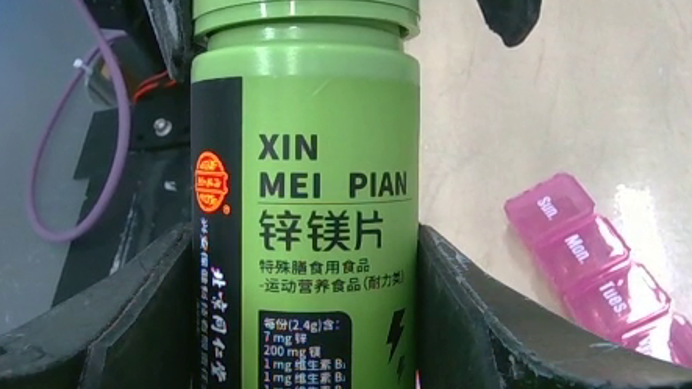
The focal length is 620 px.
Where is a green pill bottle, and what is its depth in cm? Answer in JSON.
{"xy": [305, 2], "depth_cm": 11.0}
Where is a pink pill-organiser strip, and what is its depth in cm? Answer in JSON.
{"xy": [609, 294], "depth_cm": 28.3}
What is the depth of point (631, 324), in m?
0.272
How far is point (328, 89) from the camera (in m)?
0.110
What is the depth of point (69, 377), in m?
0.067
